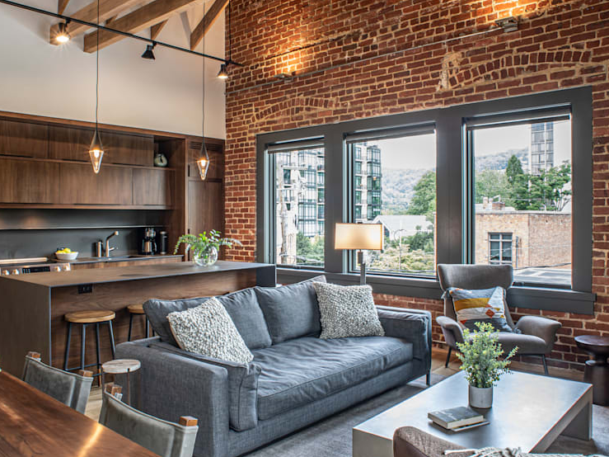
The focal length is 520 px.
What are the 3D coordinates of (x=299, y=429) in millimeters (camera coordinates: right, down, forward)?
(-28, 1218, 3187)

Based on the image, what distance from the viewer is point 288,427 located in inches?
122

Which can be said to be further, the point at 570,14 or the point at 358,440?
the point at 570,14

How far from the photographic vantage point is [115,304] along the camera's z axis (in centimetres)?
450

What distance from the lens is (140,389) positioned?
124 inches

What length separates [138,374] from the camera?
319 centimetres

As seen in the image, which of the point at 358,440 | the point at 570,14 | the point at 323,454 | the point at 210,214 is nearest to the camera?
the point at 358,440

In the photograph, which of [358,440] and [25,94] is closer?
[358,440]

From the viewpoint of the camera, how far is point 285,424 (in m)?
3.08

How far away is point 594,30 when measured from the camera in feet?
14.1

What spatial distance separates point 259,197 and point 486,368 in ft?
16.0

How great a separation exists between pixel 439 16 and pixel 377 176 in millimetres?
1829

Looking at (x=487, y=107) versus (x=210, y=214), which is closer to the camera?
(x=487, y=107)

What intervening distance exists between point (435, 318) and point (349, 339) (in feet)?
5.08

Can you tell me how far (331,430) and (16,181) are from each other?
178 inches

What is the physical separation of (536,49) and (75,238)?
5.68m

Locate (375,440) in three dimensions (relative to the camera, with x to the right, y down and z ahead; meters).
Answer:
(0.33, 1.00, 2.45)

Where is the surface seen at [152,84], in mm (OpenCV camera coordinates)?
(-1996, -1887, 6904)

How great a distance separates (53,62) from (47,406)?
212 inches

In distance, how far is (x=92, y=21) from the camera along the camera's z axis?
587 cm

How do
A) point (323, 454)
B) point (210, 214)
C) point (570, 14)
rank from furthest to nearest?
point (210, 214)
point (570, 14)
point (323, 454)

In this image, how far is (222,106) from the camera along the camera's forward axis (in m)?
7.61

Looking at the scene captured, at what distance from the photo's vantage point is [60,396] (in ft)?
6.60
